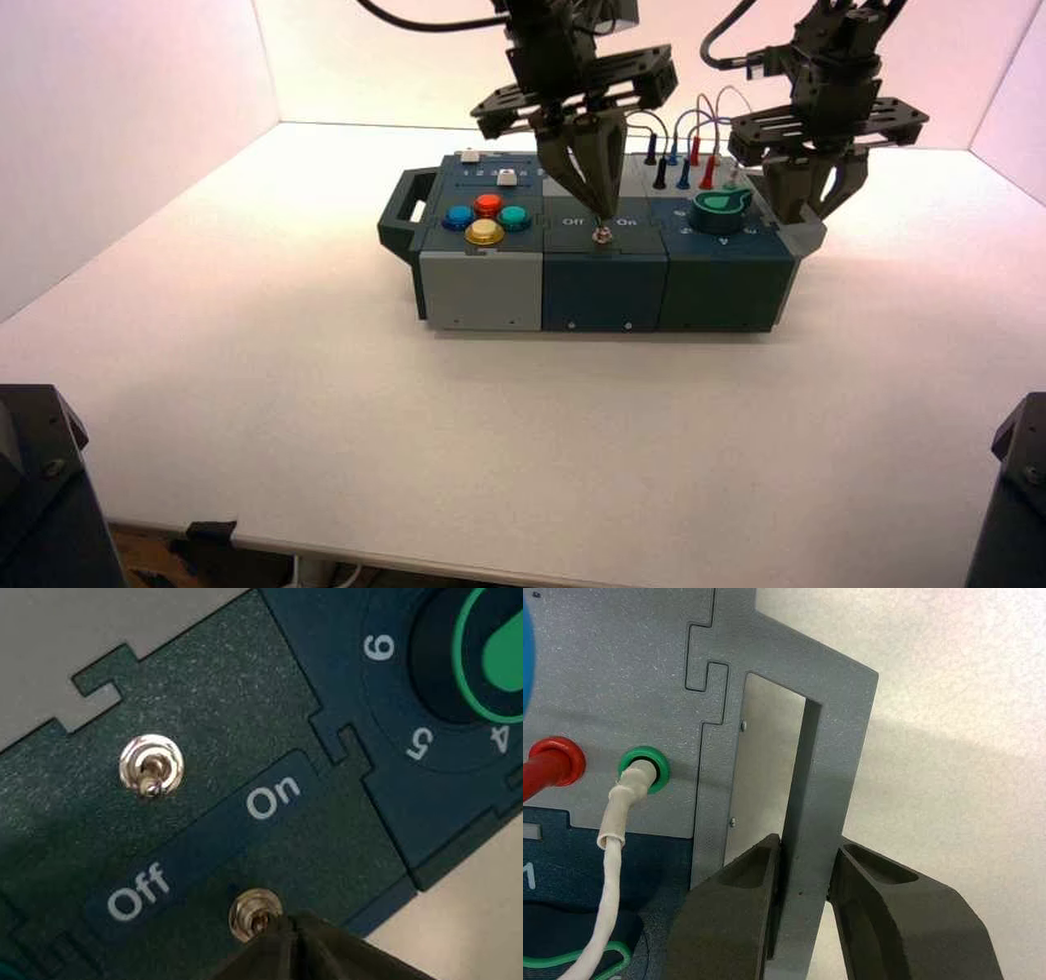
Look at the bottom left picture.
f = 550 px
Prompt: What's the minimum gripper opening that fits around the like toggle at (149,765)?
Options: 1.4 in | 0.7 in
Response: 0.7 in

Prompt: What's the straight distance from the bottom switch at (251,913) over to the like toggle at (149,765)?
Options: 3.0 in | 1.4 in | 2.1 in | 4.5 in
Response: 2.1 in

